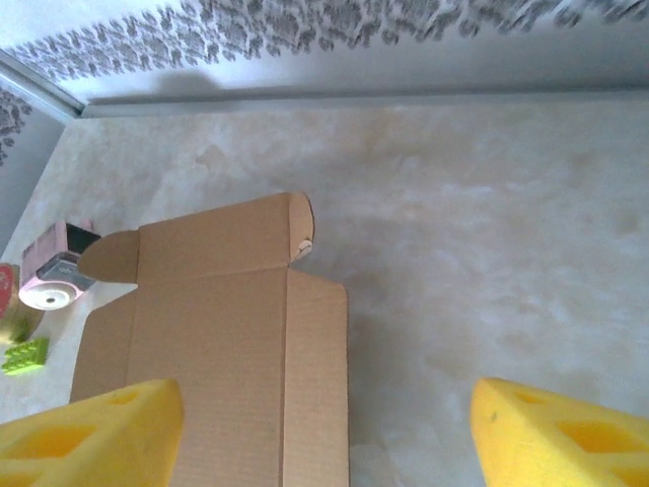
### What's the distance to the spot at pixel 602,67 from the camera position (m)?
About 0.26 m

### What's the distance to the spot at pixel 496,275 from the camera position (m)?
About 0.25 m

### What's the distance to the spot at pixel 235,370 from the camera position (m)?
About 0.25 m

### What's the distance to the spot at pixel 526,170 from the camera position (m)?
About 0.26 m

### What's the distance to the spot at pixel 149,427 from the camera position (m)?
About 0.08 m

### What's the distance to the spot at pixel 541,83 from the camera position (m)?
About 0.29 m

